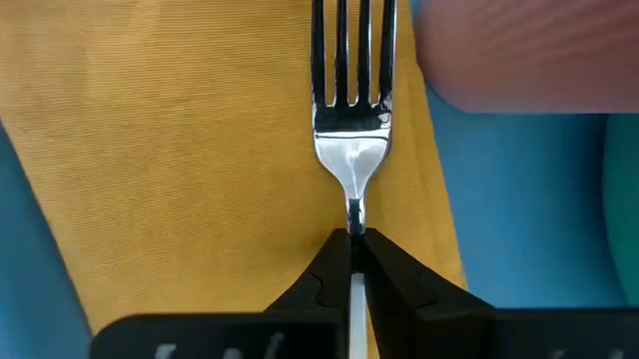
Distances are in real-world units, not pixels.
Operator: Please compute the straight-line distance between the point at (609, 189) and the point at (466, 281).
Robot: 7 cm.
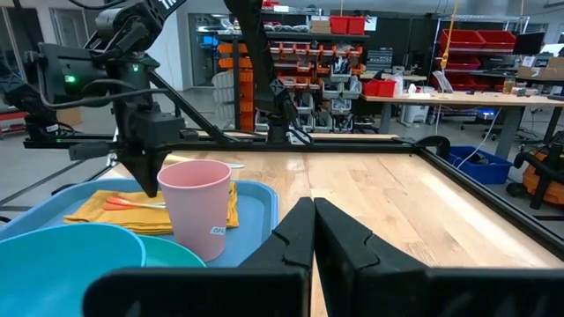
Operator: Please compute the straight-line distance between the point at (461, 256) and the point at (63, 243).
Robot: 43 cm.
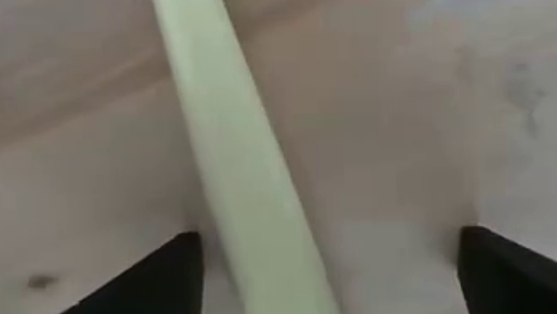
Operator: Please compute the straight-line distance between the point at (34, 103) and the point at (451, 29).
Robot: 8 cm.
